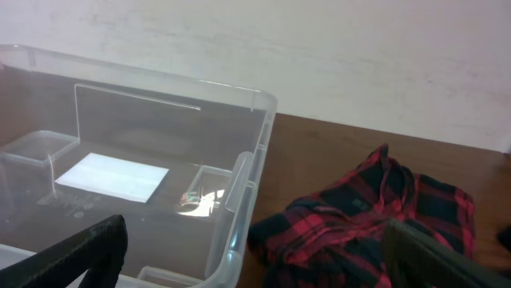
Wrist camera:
Prompt: Compute the x-y correction (gripper frame, no approach) needed to point the gripper at the dark cloth seen at x=314, y=242. Measure in centimetres. Reply in plain English.
Response: Roughly 5.7 centimeters to the right and 11.4 centimeters down.

Prompt: 20 centimeters forward along the gripper axis — would that still leave it short of the container seen at x=156, y=134?
Response: yes

Prompt: What is the forward (approach-axis) distance from the jaw tips to the dark cloth seen at x=314, y=242, in centimetres? Reply in plain English.
Response: Something like 11.0 centimeters.

